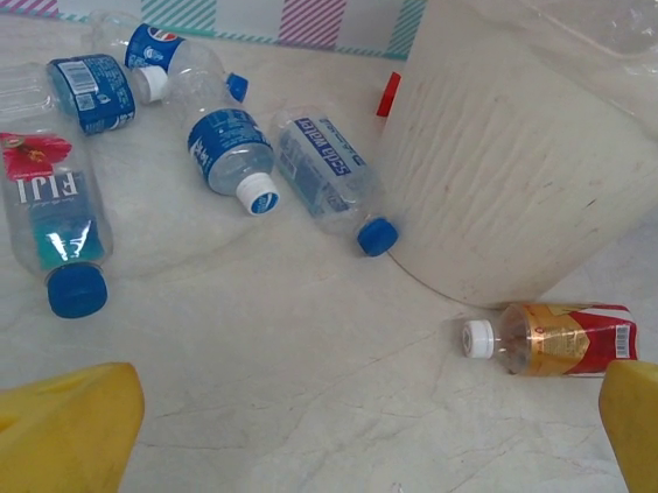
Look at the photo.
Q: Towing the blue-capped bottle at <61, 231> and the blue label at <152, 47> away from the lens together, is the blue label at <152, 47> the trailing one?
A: no
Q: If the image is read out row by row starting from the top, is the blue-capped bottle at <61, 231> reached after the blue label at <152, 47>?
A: yes
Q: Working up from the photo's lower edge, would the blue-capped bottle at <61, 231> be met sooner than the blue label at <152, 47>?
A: yes
